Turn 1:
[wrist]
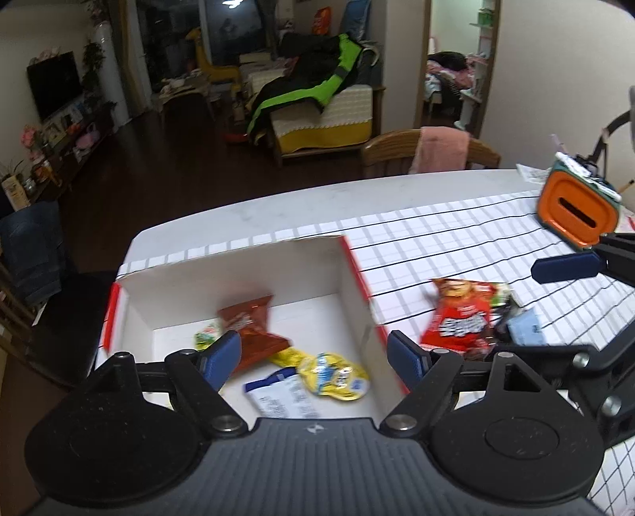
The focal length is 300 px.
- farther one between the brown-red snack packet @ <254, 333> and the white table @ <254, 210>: white table
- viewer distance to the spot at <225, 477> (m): 0.043
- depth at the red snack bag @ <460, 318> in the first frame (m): 0.333
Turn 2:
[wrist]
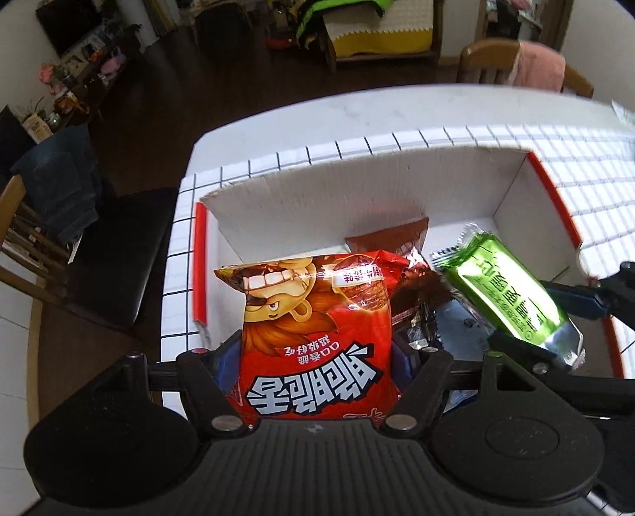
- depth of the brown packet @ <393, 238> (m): 0.233
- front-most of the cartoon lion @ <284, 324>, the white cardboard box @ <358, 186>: cartoon lion
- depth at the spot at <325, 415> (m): 0.112
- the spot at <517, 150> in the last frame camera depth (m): 0.191
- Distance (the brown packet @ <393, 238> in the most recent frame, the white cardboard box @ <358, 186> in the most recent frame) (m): 0.050
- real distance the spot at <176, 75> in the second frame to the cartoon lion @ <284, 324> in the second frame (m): 2.805
